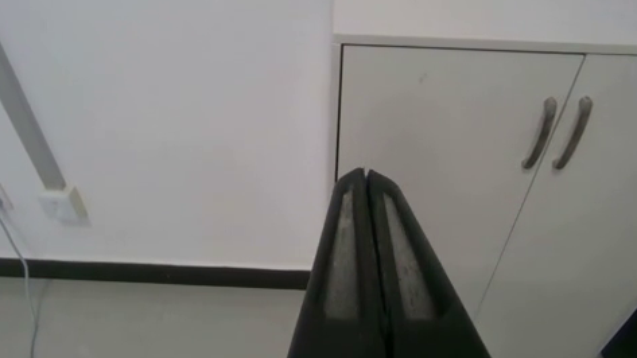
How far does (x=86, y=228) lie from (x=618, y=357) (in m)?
1.287

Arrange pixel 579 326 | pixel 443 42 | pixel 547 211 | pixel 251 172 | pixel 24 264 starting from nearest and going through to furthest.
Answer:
pixel 443 42, pixel 547 211, pixel 579 326, pixel 251 172, pixel 24 264

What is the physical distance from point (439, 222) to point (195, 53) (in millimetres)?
508

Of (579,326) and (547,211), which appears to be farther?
(579,326)

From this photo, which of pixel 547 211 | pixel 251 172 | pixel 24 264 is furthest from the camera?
pixel 24 264

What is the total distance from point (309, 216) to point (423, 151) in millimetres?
520

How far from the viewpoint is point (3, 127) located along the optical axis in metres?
0.904

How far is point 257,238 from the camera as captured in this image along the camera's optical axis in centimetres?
107.5

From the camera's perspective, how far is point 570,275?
2.236 feet

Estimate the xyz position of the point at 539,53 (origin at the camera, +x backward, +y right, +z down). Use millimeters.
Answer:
(-461, 230, -131)

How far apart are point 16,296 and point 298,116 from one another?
0.913 meters

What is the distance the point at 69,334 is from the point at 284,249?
1.870ft

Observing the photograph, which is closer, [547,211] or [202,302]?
[547,211]

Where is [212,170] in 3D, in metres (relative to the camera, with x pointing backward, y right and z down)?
(-0.950, -0.227, -0.018)

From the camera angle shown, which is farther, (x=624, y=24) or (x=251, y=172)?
(x=251, y=172)

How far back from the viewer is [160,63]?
0.806 m

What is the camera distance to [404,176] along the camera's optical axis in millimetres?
562

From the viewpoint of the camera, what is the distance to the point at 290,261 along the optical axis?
112.4 cm

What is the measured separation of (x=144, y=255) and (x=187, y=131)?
1.368 ft

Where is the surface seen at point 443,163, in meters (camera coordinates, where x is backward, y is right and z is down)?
(-0.550, 0.156, -0.019)

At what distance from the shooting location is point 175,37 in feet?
2.543

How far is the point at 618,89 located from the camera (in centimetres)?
48.5

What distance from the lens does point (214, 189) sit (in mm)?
983
